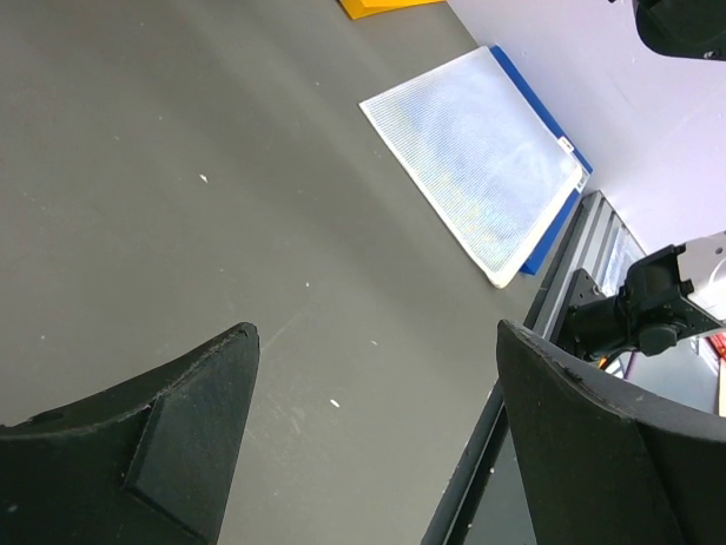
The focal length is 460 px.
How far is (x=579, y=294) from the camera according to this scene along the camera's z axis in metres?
0.573

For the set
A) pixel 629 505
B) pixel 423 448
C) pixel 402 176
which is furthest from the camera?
pixel 402 176

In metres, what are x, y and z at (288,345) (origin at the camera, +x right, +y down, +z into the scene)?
(-0.053, 0.051, 0.327)

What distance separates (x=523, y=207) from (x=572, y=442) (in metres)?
0.516

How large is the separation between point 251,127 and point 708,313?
44.0 cm

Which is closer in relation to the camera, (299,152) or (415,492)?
(415,492)

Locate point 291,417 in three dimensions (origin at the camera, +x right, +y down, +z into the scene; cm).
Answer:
(-4.8, 9.7, 31.0)

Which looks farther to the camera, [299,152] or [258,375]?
[299,152]

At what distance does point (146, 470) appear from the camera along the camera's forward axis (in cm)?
8.0

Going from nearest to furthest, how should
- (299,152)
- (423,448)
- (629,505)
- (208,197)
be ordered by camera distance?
(629,505), (208,197), (423,448), (299,152)

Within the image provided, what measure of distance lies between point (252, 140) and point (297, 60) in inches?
4.52

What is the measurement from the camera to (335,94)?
0.445 metres

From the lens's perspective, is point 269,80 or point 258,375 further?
point 269,80

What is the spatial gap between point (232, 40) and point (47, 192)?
20.8 centimetres

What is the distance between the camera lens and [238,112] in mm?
369

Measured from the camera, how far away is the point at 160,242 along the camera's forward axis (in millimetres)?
298

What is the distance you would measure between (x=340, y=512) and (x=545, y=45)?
0.671 metres

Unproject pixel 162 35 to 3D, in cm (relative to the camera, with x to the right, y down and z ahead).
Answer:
(-15.4, -18.1, 35.2)

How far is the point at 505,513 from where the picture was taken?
390mm

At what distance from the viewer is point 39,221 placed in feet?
0.858

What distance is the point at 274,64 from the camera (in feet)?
1.348

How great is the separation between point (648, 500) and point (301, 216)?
1.081 ft

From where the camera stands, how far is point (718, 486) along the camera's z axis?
5.1 centimetres
